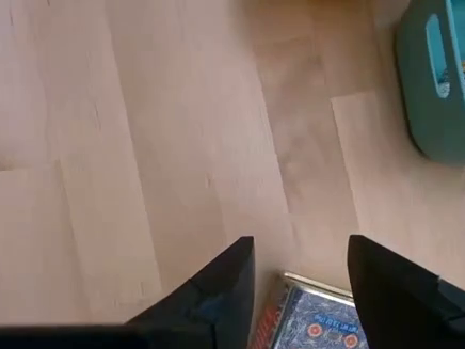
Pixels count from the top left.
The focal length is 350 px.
Q1. left/right + up/down from the gripper's centerline to the red rectangular box located at 315,345
No need to be exact. Spell it out.
A1. One centimetre right / nine centimetres down.

Q2. Fingertips to the teal tray located at 433,107: how far? No need to be exact. Spell it out.
A2. Sixteen centimetres.

Q3. How much reach is still needed along the approach axis to get level with the red rectangular box located at 315,345? No need to be exact. Spell it out.
A3. Five centimetres.

